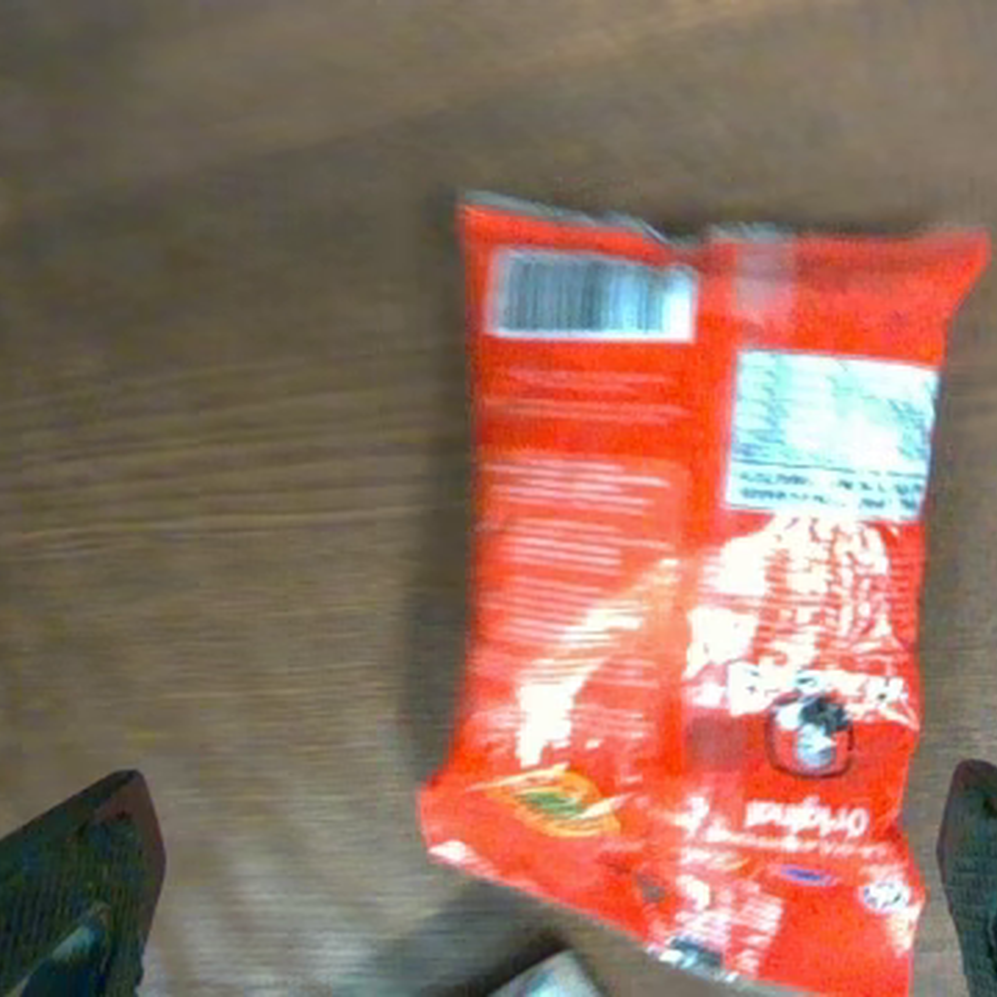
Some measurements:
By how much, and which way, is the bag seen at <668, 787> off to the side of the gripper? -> Right 24 mm.
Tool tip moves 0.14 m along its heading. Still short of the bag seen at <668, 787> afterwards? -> No.
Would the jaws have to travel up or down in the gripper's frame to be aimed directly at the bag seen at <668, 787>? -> Down.
